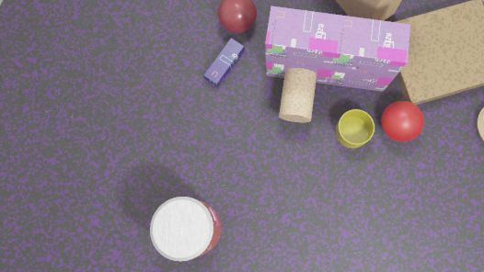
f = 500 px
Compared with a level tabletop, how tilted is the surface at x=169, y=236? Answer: About 0 degrees.
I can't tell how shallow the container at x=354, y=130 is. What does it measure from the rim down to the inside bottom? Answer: About 34 mm.
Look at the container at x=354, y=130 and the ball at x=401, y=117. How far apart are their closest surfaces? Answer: About 13 mm.
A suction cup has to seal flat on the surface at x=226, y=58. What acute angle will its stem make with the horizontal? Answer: About 89 degrees.
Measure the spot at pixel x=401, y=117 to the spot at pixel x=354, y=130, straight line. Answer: About 76 mm.
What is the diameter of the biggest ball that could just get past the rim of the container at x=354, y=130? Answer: About 46 mm.
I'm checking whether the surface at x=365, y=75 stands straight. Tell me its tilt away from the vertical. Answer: About 0 degrees.
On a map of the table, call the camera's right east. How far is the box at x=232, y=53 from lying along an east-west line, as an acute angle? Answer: About 55 degrees.
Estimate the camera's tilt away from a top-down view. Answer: About 11 degrees.
